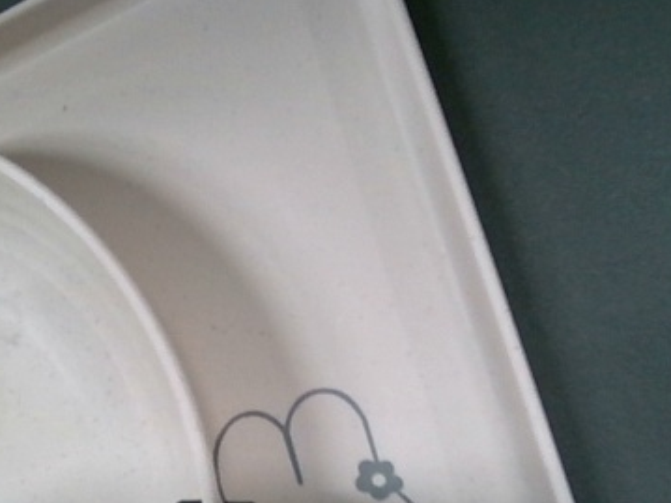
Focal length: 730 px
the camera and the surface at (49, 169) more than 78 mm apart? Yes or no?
Yes
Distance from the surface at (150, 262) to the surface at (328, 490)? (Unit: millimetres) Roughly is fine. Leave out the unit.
73
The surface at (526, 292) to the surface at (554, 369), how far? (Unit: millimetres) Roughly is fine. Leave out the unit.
18
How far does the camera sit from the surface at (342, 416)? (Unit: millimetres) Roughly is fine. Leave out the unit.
168
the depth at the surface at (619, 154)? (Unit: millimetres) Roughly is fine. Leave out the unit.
164
